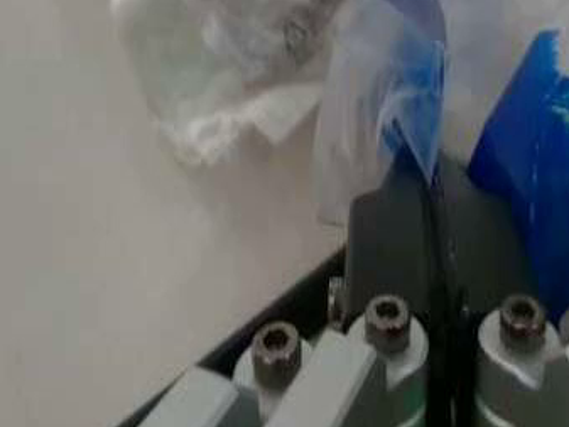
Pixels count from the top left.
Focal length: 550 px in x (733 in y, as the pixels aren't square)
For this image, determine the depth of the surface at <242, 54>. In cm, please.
I'd estimate 41 cm.
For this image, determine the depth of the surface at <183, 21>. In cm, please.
I'd estimate 40 cm.
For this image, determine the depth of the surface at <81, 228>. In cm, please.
I'd estimate 48 cm.
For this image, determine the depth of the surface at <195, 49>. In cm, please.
I'd estimate 41 cm.
